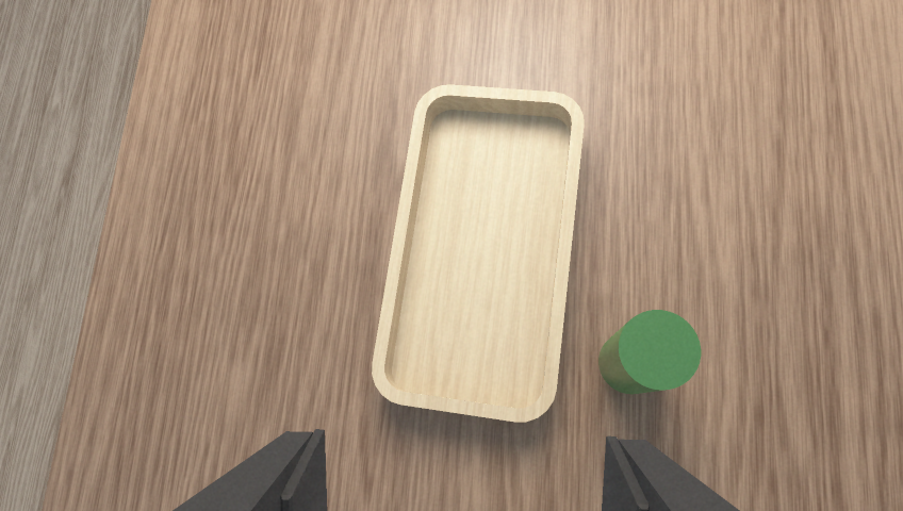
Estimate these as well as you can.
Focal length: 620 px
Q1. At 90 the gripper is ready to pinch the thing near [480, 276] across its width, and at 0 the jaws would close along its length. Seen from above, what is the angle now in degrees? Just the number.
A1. 83

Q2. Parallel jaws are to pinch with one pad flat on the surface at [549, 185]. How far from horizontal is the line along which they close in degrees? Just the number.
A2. 90

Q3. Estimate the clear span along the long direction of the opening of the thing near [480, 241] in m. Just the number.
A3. 0.17

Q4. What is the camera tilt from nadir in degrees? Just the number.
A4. 15

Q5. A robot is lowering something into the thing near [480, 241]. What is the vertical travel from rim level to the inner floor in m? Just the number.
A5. 0.02

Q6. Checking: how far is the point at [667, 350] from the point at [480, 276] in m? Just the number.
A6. 0.13

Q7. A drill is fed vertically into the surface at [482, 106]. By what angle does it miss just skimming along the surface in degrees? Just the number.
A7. 2

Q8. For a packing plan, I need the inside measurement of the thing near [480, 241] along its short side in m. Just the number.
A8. 0.09

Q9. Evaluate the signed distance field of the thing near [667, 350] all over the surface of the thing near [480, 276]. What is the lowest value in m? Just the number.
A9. 0.02

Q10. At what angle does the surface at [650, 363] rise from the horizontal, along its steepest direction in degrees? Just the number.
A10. 0

